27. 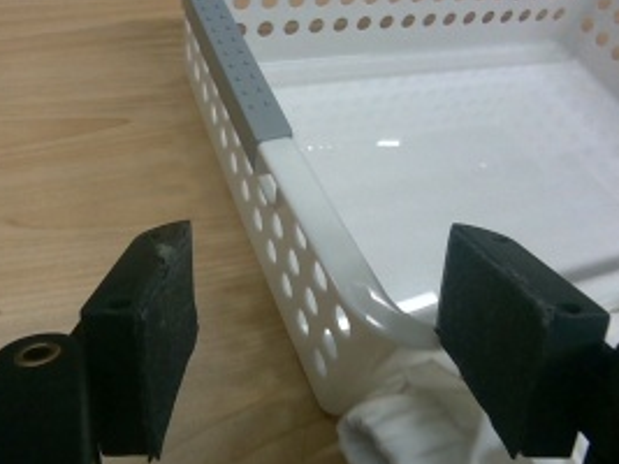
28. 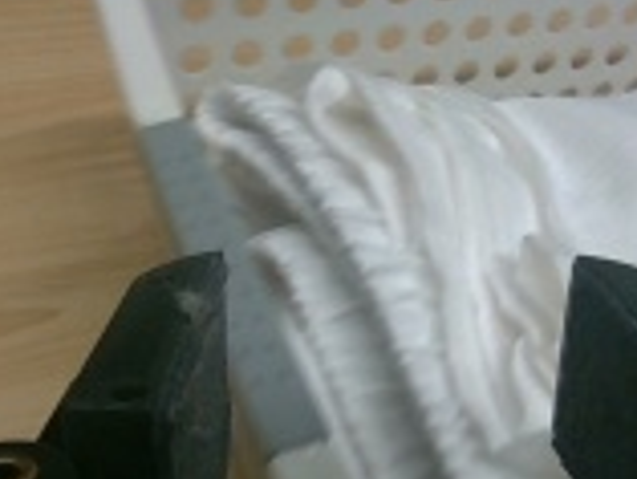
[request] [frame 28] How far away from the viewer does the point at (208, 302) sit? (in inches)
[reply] 4 in.
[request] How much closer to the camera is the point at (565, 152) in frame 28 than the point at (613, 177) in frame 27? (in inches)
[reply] 3 in.
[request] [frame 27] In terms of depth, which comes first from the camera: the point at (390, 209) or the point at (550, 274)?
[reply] The point at (550, 274).
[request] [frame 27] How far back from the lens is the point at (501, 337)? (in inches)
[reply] 3 in.
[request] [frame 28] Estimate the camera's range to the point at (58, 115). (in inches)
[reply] 12 in.
